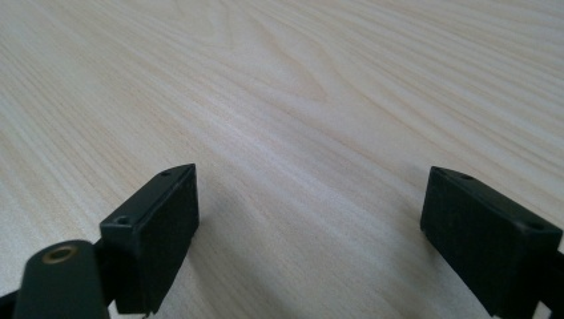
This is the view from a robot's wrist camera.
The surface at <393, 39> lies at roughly 15 cm from the camera.
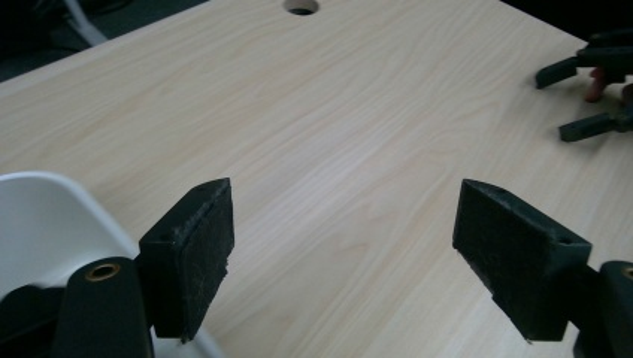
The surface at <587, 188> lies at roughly 31 cm from the camera.
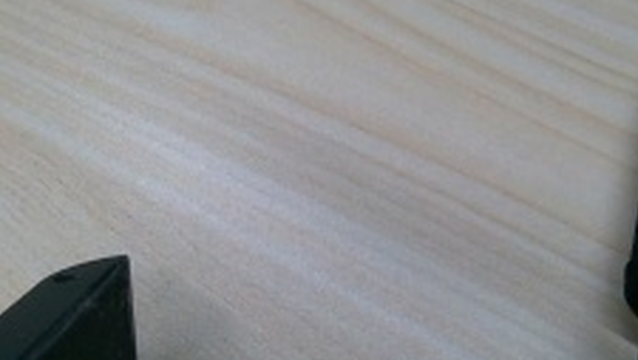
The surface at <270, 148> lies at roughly 13 cm from the camera.
